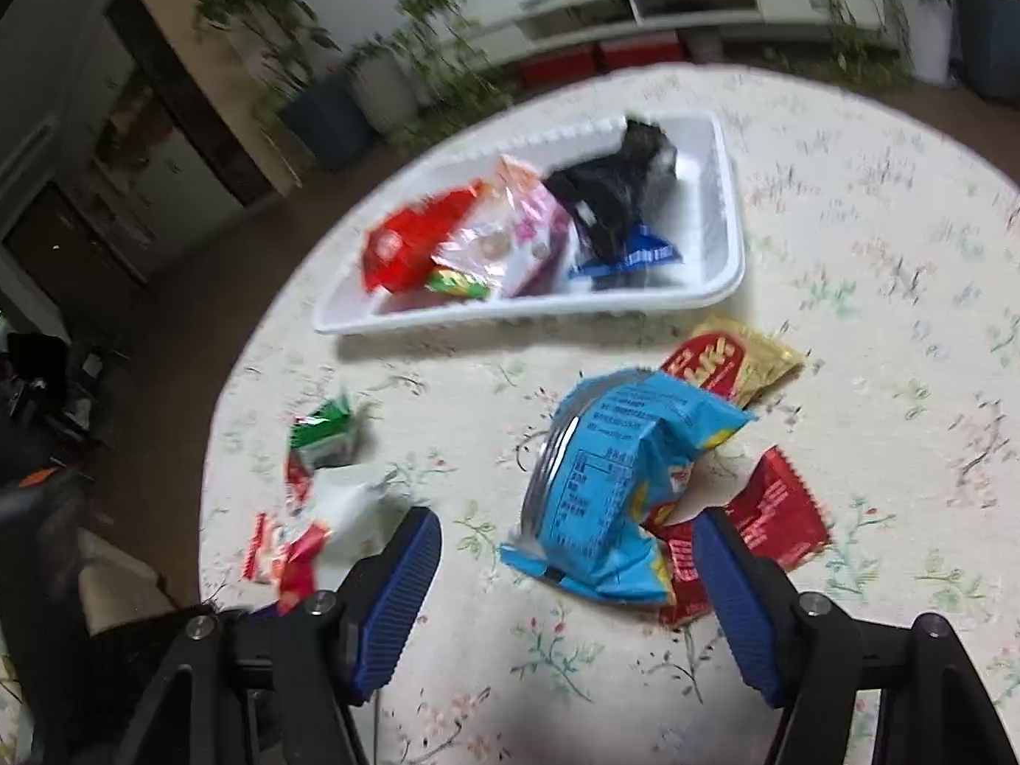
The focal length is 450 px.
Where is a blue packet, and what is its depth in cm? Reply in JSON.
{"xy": [625, 443], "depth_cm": 13.3}
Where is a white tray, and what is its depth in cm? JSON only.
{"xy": [699, 217], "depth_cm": 24.6}
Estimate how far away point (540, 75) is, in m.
1.67
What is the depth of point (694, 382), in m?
0.17
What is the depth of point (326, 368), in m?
0.29
